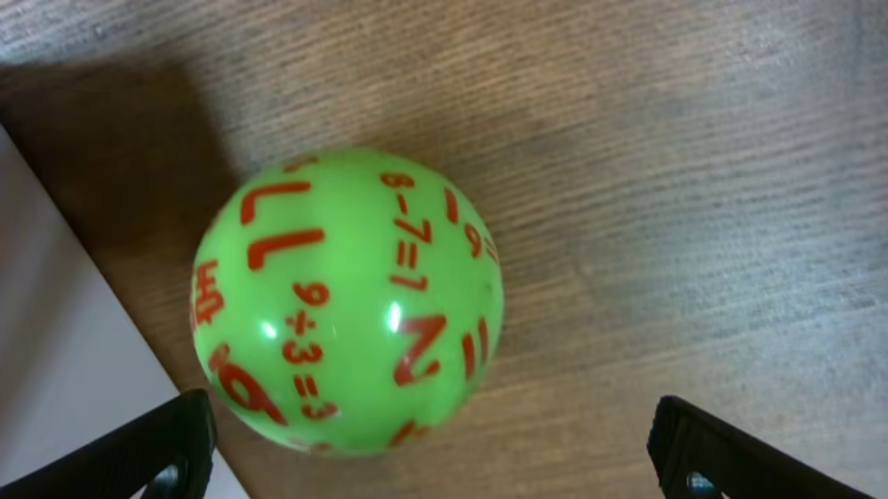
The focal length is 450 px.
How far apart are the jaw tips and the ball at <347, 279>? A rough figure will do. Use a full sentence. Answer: The ball at <347, 279> sits 4 centimeters from the gripper's fingertips.
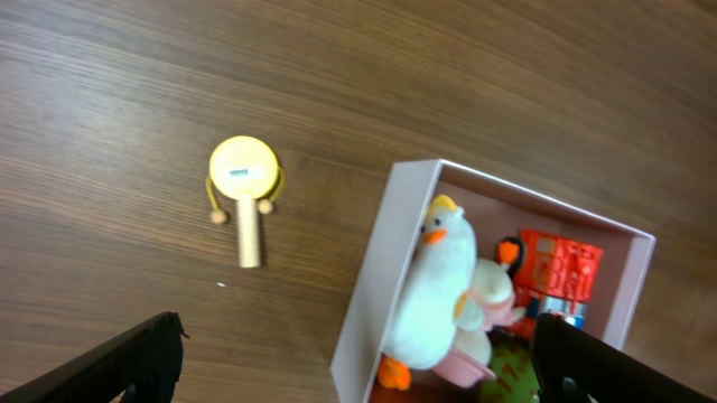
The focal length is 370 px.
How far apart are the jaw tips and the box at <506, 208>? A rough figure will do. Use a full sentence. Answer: The box at <506, 208> sits 29 centimeters from the gripper's fingertips.
